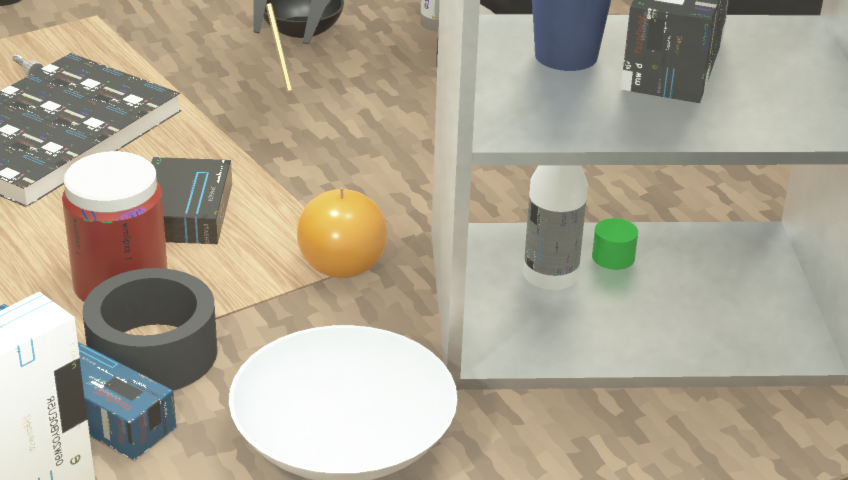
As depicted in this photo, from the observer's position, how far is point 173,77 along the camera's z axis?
1.646 m

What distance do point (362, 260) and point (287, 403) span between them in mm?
169

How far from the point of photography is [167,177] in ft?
4.674

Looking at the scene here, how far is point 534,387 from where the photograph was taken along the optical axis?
1.236 metres

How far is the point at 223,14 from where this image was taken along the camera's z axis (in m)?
1.773

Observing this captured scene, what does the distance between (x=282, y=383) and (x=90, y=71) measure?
54.4 centimetres

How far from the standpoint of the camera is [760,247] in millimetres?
1391

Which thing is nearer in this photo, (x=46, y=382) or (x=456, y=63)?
(x=46, y=382)

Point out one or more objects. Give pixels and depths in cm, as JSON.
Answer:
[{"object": "bottle", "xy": [555, 226], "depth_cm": 129.2}, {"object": "bolt", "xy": [27, 65], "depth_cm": 162.1}]

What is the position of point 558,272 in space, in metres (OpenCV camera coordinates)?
(0.115, 0.028, 1.319)

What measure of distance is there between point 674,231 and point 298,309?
354 mm

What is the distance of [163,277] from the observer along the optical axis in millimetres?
1262

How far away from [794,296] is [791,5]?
0.475 meters

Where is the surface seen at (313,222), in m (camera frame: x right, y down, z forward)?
(-0.094, -0.015, 1.313)

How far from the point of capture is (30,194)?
4.689ft

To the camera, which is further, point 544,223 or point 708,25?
point 544,223

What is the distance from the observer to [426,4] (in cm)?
174.0
